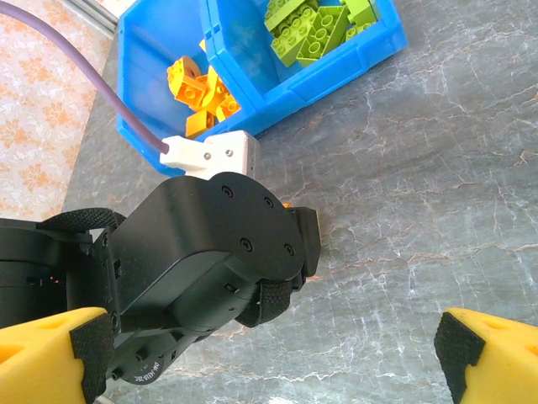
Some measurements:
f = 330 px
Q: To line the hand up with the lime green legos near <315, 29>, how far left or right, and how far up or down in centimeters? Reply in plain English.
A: Shift it 4.7 cm right and 8.3 cm up.
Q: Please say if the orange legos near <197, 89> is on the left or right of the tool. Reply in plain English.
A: That's left.
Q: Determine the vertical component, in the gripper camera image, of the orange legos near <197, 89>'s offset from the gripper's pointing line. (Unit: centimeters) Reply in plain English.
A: That's 1.4 cm up, gripper frame.
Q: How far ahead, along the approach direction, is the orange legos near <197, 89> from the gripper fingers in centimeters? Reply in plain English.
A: 37.8 cm from the fingertips.
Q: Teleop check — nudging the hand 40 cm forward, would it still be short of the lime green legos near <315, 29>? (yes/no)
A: no
